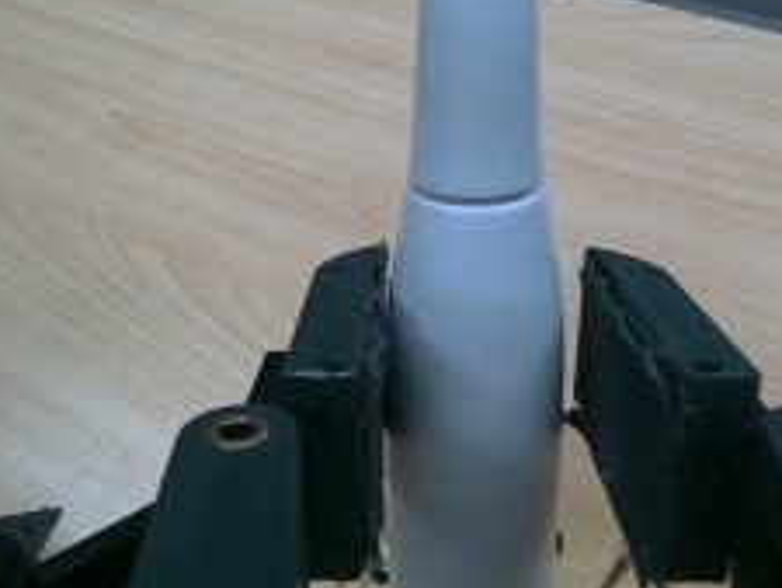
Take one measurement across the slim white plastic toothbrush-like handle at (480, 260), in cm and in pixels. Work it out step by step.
Real size ≈ 1.9 cm
Edges: (394, 260), (554, 260)
Size in the image = 554 - 394 = 160 px
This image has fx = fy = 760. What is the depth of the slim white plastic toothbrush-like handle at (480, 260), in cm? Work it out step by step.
Depth = focal length · real size / size in the image = 760 · 1.9 / 160 = 9.0 cm
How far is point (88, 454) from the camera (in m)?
0.220
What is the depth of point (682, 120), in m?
0.314
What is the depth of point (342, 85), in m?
0.331
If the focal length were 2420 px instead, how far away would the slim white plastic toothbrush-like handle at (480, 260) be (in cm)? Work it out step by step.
Depth = focal length · real size / size in the image = 2420 · 1.9 / 160 = 28.7 cm
